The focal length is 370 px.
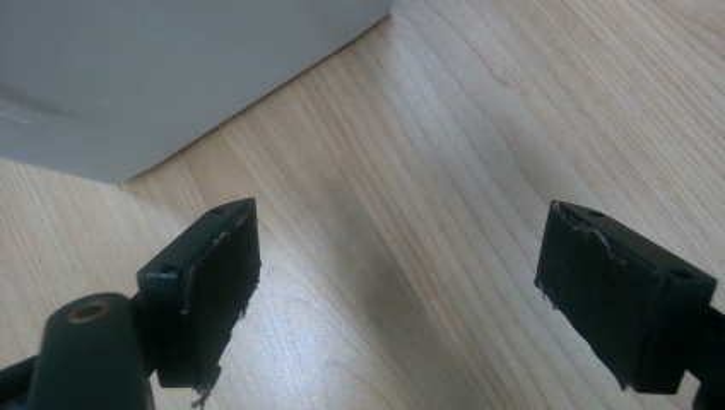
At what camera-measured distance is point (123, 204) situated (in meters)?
0.167

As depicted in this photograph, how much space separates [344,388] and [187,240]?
0.104m

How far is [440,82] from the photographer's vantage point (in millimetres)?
166

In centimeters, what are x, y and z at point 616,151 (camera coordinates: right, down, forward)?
(10.8, -2.3, 15.7)

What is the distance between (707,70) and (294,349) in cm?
21.2

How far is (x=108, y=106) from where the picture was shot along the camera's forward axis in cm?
11.7

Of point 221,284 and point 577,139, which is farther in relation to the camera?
point 577,139

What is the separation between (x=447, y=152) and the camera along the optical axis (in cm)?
16.1

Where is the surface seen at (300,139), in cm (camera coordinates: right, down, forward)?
(-2.8, -2.9, 16.6)

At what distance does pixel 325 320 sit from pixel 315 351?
1.3 centimetres

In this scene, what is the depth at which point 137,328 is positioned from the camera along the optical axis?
2.40 inches

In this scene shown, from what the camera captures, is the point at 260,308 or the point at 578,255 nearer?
the point at 578,255

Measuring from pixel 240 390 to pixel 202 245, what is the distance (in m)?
0.106

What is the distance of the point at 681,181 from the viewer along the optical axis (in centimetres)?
15.3

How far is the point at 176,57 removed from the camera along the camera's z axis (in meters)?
0.115

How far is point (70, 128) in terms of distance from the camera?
0.116m

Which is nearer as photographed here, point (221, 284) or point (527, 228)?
point (221, 284)
